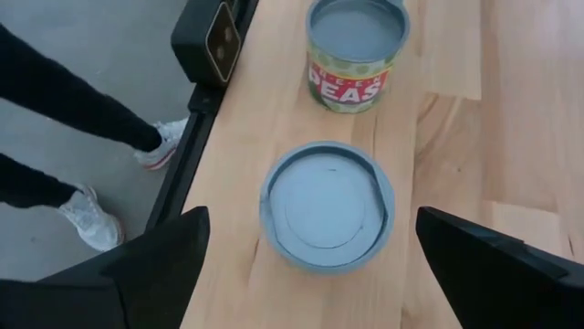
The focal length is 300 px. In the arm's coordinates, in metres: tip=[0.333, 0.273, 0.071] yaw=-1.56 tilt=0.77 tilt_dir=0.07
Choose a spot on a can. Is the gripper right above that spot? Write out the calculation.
Can: pixel (358, 28)
Spot straight below the gripper: (316, 234)
Gap right in the image: about 0.031 m
Gap up in the image: about 0.131 m
Image right, in the arm's axes = (cos(yaw), sin(yaw)) = (cos(-1.56), sin(-1.56)) = (0.011, -1.000)
Image up, in the arm's axes = (-sin(yaw), cos(yaw)) = (1.000, 0.011)
Move = gap right * image right + gap up * image up = 0.031 * (0.011, -1.000) + 0.131 * (1.000, 0.011) = (0.131, -0.030) m
Target = tip + move = (0.333, 0.273) + (0.131, -0.030) = (0.464, 0.243) m
Length of the move = sqrt(0.131^2 + (-0.030)^2) = 0.134 m
Lined up (within 0.02 m)? 0.134 >= 0.02, so no
